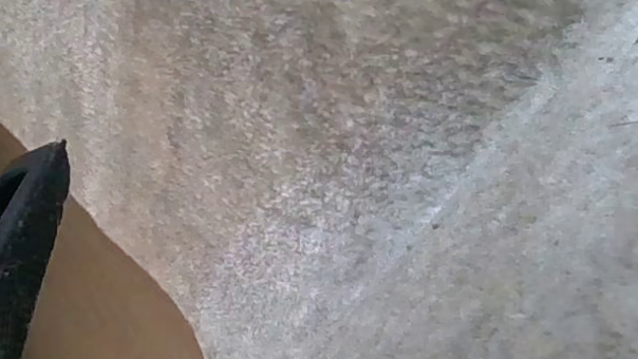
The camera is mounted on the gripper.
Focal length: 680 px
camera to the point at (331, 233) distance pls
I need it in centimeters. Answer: ~21.3 cm
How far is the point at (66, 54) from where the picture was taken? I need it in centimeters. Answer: ~27.3 cm
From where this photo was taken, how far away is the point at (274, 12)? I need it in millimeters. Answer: ~189 mm
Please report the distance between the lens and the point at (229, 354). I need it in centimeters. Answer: ~27.4 cm
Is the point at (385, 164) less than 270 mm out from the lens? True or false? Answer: true
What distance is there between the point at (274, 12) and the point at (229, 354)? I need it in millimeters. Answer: ~147 mm
